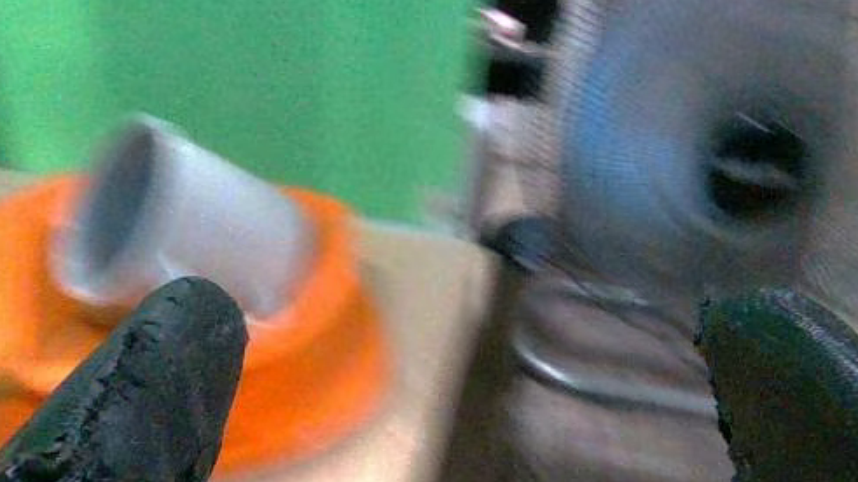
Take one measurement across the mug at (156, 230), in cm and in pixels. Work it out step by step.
Real size ~ 10.5 cm
Edges: (84, 188), (284, 305)
Apparent size = sqrt((284 - 84)**2 + (305 - 188)**2) = 232 px
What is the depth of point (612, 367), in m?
0.771
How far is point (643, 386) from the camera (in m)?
0.744
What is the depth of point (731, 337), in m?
0.092
